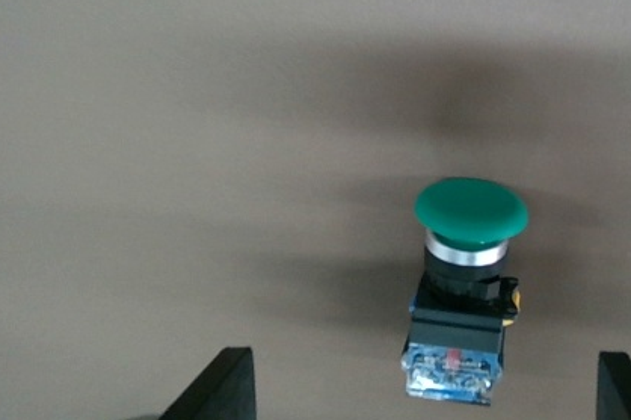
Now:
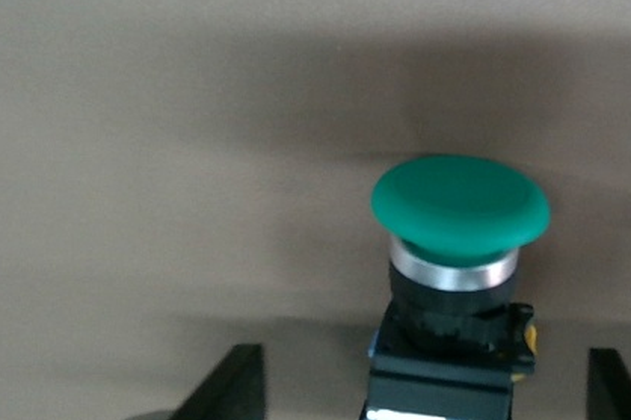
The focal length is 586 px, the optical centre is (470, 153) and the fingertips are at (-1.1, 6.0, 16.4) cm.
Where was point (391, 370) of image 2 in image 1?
[424, 317]
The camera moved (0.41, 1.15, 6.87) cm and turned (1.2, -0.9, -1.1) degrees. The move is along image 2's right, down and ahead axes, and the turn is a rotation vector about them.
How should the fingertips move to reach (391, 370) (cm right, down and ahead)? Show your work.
Same point in image 1: (424, 317)
Lens distortion: small
With the camera's turn undone = (424, 317) rotated by (-1.2, 0.9, 1.1) degrees = (430, 329)
Disparity in y = 329 − 370 = -41 px
Pixels from centre = 329 − 153 = 176 px
Depth = (focal length × move down − pixels from centre × move ahead) ÷ disparity = (586 × 1.15 − 176 × 6.87) ÷ (-41) = (673.9 − 1209.12) ÷ (-41) = -535.22 ÷ (-41) = 13.1 cm
Right of the camera = (x − centre x) × depth ÷ focal length = (391 − 470) × 13.1 ÷ 586 = -1.8 cm
Down from the camera = (y − centre y) × depth ÷ focal length = (370 − 153) × 13.1 ÷ 586 = 4.9 cm
From the fingertips = (right, down, depth) − fingertips = (-1.8, 4.9, 13.1) − (-1.1, 6.0, 16.4) = (-0.7, -1.1, -3.3) cm
Between the fingers? maybe
